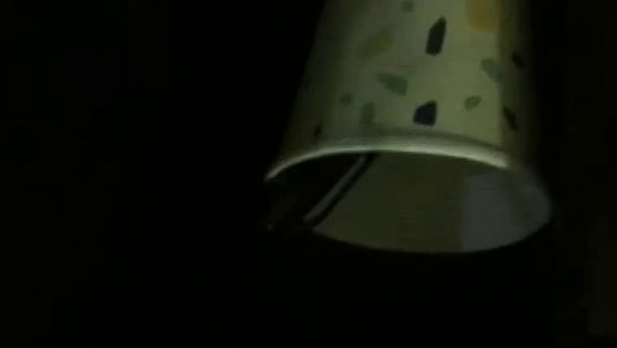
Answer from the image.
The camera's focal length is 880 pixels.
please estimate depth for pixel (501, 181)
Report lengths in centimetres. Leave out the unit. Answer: 29.9
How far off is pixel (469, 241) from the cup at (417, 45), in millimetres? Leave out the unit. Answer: 74
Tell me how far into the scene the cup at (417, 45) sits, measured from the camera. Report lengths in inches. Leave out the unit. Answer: 10.8
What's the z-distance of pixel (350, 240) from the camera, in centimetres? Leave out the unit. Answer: 31.2
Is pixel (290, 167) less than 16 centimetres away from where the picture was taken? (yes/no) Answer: No.
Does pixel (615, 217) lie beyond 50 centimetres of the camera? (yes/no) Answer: No.
